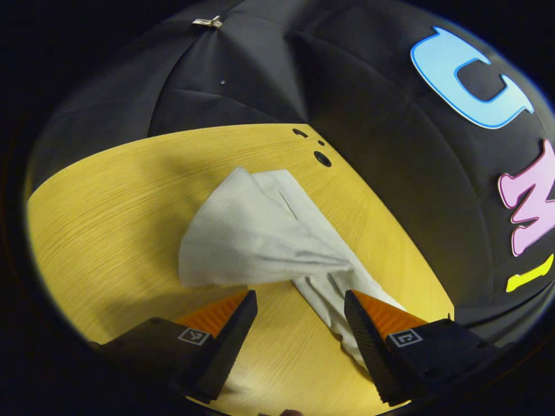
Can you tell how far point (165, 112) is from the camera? 45.3 cm
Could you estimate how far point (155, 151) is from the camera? 17.4 cm
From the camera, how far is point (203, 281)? 13.8 cm
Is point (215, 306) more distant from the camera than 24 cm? No
